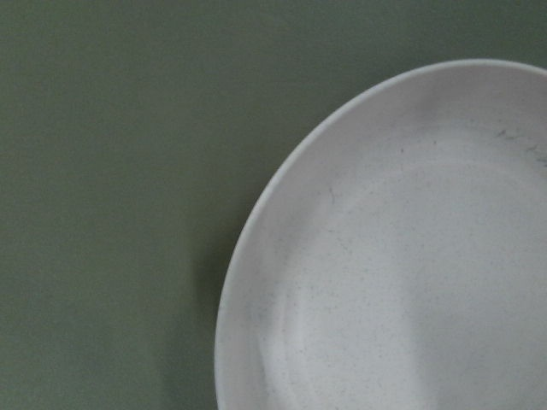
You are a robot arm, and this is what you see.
3D distance between the spot at (382, 36) and the spot at (161, 33) - 10 cm
measured depth of the spot at (335, 377) - 18 cm
the spot at (402, 295) camera depth - 19 cm
sensor-to-spot at (427, 172) distance - 19 cm
lens-to-spot at (382, 36) distance - 18 cm
the spot at (161, 33) camera depth - 17 cm
